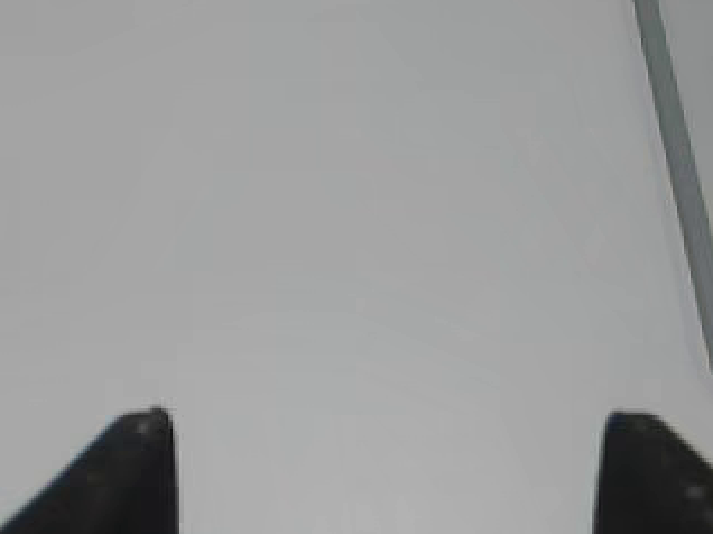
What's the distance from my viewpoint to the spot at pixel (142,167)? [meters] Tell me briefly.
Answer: The distance from the camera to the spot at pixel (142,167) is 0.468 m.
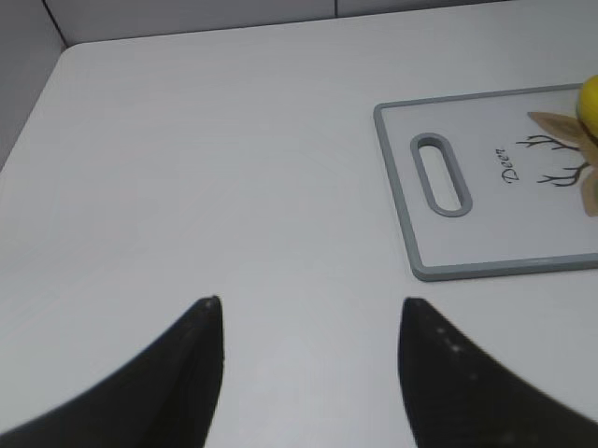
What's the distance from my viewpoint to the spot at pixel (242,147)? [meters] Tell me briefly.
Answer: The distance from the camera to the spot at pixel (242,147) is 0.504 m.
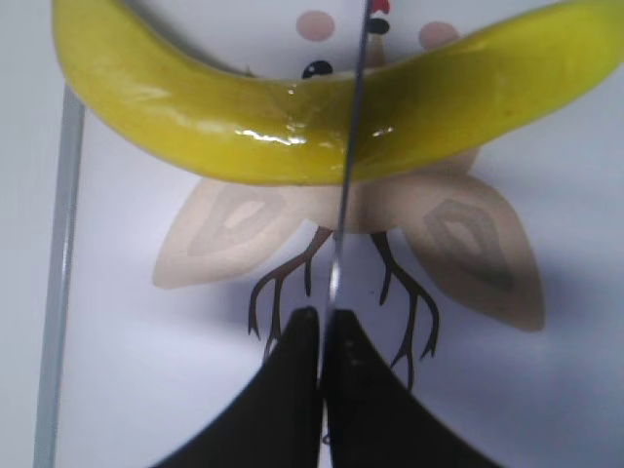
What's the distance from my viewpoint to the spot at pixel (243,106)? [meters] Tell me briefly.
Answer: The distance from the camera to the spot at pixel (243,106) is 0.137 m.
